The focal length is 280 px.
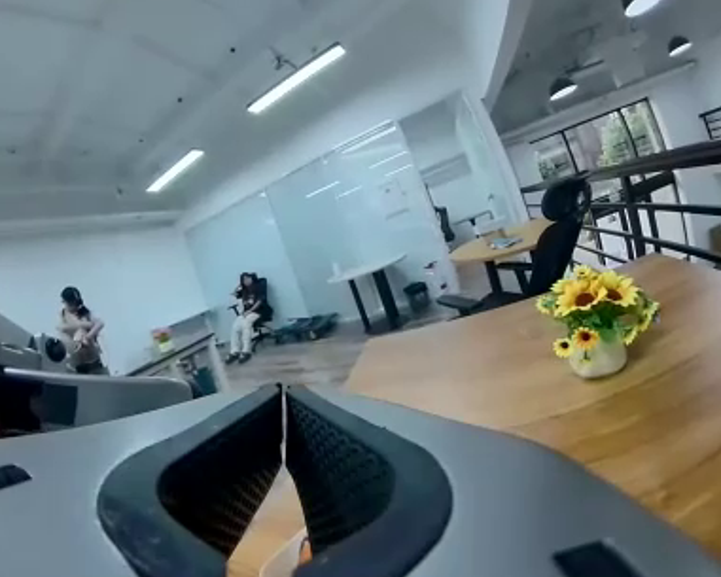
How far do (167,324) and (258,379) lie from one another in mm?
2404

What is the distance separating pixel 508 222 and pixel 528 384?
3.738m

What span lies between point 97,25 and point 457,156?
551.5 centimetres

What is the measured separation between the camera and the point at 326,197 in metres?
3.818

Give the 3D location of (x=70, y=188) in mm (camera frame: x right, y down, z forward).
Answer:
(-4094, -1347, 2588)

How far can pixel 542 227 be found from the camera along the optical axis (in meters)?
1.754

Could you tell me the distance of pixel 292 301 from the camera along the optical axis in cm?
433.9

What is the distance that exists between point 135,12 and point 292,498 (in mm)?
3390

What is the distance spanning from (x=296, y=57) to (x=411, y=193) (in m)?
2.336

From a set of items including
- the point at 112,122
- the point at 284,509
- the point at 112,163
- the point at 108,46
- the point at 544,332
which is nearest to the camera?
the point at 284,509

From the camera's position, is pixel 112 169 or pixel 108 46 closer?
pixel 108 46

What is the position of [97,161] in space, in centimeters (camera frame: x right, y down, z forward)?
(-398.3, -189.5, 291.2)

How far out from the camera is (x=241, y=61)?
2.566 m

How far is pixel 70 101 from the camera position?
167.1 centimetres

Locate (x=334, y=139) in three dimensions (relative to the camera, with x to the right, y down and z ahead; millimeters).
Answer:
(-290, -2024, 3573)

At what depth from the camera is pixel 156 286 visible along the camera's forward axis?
404.9cm

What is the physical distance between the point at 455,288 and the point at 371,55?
318.7 cm

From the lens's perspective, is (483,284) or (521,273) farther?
(483,284)

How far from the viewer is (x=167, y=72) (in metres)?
2.186

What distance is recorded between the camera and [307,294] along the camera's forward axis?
4.239m

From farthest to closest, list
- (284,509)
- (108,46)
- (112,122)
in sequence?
(112,122), (108,46), (284,509)

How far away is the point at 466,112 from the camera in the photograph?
334.1 cm

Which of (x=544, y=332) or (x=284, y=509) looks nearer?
(x=284, y=509)
